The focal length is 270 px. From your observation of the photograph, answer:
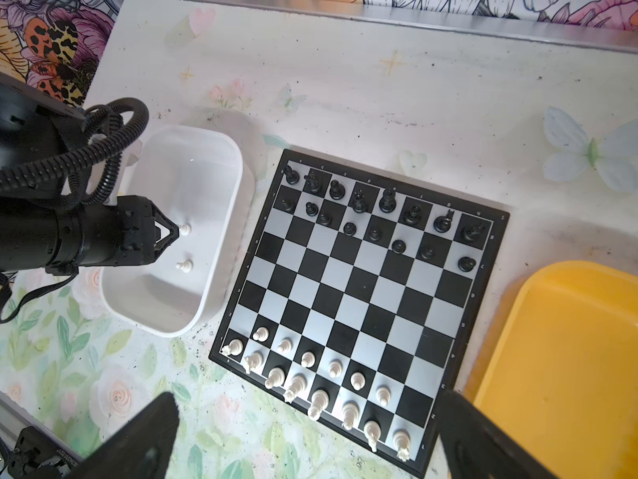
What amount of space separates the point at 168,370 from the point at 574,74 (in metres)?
0.626

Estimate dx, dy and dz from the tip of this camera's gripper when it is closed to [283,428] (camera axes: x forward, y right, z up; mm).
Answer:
(236, -41, -169)

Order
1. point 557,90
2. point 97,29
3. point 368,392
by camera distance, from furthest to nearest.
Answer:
point 97,29 → point 557,90 → point 368,392

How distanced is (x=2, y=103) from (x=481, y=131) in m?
0.429

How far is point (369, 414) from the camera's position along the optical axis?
29.6cm

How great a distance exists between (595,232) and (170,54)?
2.121 feet

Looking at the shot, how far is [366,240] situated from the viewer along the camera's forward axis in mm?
331

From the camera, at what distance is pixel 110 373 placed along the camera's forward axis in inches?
15.30

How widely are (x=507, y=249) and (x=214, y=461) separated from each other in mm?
441

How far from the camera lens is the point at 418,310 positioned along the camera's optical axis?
0.306m

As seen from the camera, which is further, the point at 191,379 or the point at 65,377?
the point at 65,377

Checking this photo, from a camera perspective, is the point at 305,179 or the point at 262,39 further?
the point at 262,39

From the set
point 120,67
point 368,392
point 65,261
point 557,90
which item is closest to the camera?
point 65,261

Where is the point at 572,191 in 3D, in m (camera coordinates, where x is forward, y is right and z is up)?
(0.314, 0.281, 0.049)

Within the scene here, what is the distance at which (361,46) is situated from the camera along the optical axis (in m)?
0.398

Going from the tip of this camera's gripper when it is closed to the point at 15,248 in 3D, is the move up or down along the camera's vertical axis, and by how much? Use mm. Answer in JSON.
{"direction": "up", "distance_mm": 49}

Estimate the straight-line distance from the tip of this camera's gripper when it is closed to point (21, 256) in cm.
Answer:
23.1

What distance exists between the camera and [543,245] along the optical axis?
309mm

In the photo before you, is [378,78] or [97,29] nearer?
[378,78]

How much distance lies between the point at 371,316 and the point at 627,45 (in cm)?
41.4

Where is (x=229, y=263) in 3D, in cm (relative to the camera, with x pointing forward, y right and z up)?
(35.5, -12.1, -3.2)

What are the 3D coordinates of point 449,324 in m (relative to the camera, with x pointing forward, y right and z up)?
(0.298, 0.142, -0.089)

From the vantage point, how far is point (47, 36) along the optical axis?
476 mm

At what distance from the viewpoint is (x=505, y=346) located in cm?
29.4

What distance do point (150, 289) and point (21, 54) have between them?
0.444 m

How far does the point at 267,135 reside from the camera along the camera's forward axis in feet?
1.322

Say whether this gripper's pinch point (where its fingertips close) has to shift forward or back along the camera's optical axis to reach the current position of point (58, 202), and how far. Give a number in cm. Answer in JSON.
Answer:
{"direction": "forward", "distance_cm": 10.7}
